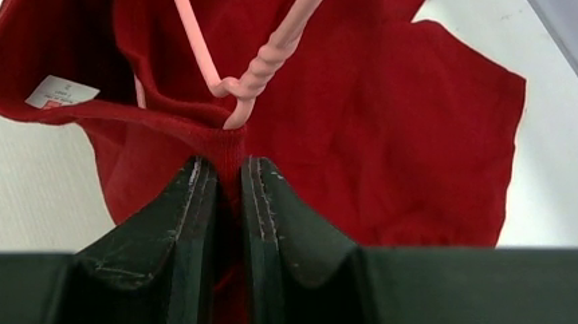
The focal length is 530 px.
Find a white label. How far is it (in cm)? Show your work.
Location: (55, 93)
Endpoints: (34, 91), (98, 91)
Span in pixels = 98 - 34 = 64 px
Actual span ≈ 2.6 cm
Depth = focal length * actual span / span in pixels = 530 * 2.6 / 64 = 21.5 cm
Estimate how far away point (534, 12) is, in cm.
55.6
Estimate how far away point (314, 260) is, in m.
0.073
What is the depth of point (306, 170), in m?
0.392
